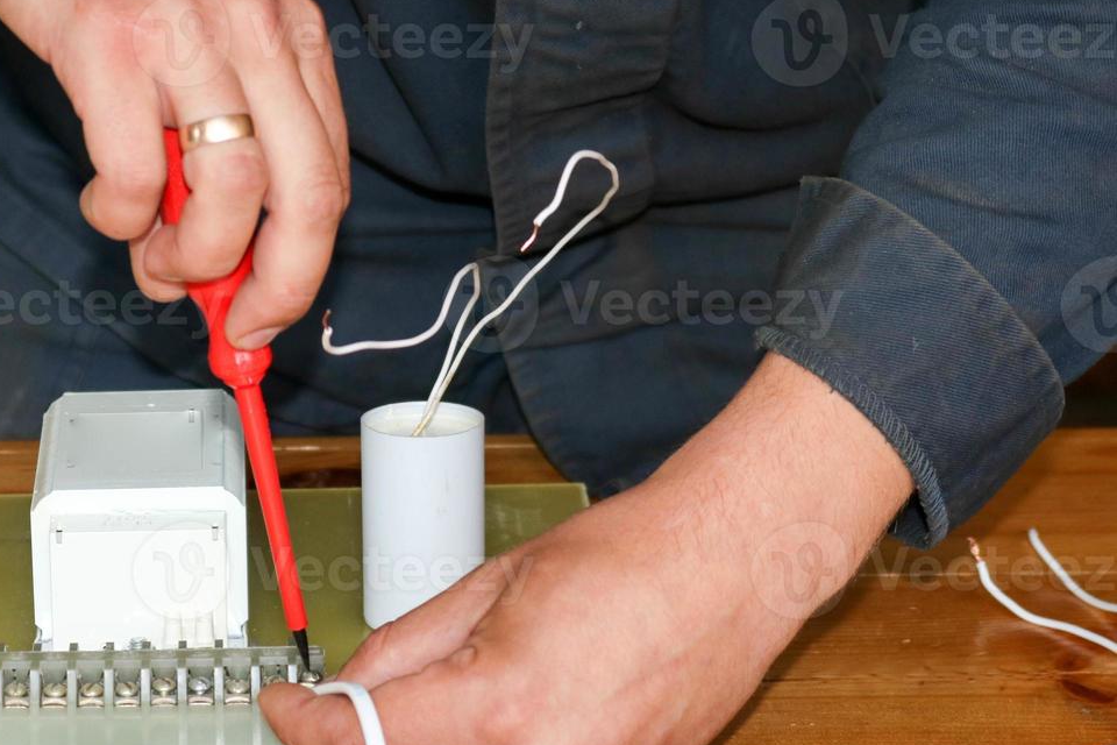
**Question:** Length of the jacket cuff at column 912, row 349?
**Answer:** 11.1 cm

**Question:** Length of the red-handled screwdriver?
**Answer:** 17.5 cm

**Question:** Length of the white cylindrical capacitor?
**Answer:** 7.0 cm

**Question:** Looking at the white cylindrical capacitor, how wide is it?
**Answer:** 3.9 cm

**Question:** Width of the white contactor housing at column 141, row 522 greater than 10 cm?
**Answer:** no

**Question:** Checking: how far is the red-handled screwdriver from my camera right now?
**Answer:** 88.6 cm

